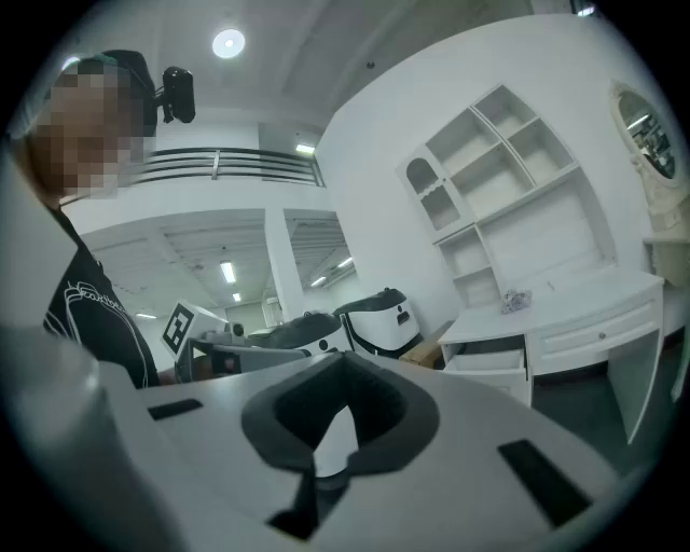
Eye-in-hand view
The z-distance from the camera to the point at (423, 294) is 138.2 cm.
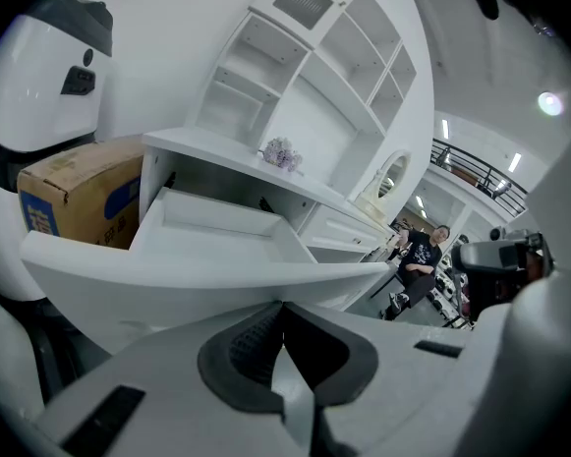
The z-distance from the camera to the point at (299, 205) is 44.1 cm.
